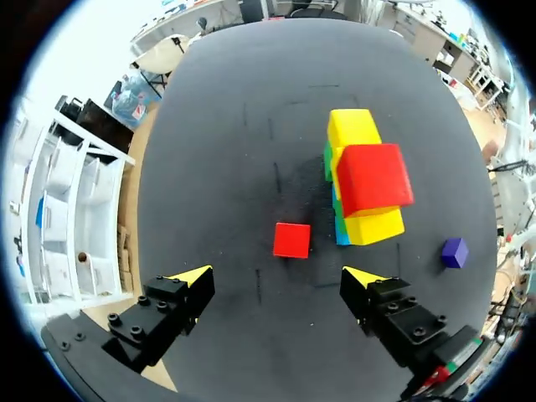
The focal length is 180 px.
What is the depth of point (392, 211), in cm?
9.0
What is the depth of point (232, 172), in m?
0.204
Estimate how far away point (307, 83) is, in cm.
22.3
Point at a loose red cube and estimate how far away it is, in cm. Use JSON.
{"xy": [292, 239], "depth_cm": 15.3}
